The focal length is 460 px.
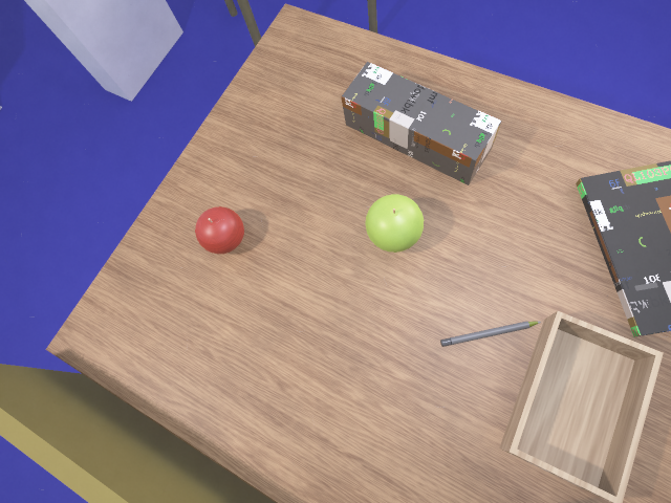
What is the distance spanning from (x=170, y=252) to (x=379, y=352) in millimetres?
335

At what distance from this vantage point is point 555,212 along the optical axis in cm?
62.0

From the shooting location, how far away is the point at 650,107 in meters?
1.36

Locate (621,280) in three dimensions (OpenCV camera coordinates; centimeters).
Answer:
(35.2, 3.5, 56.5)

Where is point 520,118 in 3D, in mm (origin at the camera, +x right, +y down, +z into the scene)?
(271, -194, 673)

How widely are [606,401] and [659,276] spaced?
6.62 inches

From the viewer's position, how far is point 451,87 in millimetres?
705

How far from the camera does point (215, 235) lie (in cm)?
60.9

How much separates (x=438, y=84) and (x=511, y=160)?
0.17 m

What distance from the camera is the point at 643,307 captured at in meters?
0.55

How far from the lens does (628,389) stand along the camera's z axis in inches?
20.91

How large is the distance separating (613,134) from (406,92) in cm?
30.0

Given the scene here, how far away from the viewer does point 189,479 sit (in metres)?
0.57

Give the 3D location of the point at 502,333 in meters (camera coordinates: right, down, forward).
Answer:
(0.208, 0.102, 0.572)

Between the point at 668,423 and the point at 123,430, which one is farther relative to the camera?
the point at 123,430

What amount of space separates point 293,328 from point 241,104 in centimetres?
37.8

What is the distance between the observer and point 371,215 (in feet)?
1.93

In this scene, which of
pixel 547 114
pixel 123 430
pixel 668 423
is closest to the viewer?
pixel 668 423

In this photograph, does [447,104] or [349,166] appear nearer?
[447,104]

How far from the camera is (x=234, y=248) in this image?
63.7 centimetres

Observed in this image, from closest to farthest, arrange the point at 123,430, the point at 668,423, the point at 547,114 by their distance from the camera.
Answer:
the point at 668,423
the point at 123,430
the point at 547,114

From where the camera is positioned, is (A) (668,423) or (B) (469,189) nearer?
(A) (668,423)

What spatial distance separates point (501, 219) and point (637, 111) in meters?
1.06
